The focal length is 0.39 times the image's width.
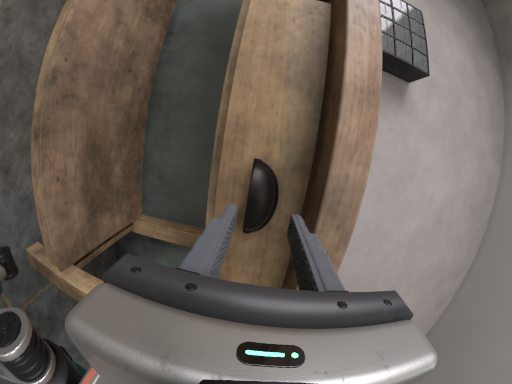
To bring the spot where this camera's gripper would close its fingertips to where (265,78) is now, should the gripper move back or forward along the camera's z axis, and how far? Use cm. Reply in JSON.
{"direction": "forward", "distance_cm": 2.0}

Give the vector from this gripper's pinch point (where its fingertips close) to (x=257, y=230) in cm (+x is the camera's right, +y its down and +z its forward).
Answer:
(-0.5, 2.4, 6.5)

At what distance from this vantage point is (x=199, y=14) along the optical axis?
2.136 ft

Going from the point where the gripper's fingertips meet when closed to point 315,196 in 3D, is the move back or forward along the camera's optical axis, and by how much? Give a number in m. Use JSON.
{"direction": "forward", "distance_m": 0.022}

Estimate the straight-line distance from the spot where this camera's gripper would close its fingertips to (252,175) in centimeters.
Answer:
7.0

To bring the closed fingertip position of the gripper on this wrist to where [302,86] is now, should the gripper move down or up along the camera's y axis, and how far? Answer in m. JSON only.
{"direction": "up", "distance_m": 0.164}

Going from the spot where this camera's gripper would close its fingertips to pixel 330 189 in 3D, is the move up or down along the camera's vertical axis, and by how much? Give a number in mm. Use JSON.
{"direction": "up", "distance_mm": 32}

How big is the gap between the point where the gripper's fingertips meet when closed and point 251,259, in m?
0.107

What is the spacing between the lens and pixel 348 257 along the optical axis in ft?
2.961

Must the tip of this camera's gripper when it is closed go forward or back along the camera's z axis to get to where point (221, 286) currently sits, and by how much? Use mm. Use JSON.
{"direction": "back", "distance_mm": 137}

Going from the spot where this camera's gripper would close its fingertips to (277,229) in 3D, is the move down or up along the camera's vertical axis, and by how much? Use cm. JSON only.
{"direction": "down", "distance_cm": 2.3}

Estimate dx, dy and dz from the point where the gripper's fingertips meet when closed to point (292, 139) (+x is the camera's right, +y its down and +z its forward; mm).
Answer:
(39, -95, 37)

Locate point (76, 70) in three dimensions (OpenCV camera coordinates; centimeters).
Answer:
(-46.9, -31.7, 30.0)

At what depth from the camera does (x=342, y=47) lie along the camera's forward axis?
0.169m

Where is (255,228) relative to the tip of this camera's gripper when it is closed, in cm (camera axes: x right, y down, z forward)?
(-0.8, 1.8, 5.3)

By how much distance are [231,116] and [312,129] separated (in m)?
0.104

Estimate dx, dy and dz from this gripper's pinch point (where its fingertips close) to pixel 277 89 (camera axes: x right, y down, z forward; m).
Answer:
(0.020, -0.159, 0.023)

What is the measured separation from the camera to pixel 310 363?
0.039 metres

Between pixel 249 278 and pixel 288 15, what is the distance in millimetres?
397

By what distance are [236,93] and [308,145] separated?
11.3 cm
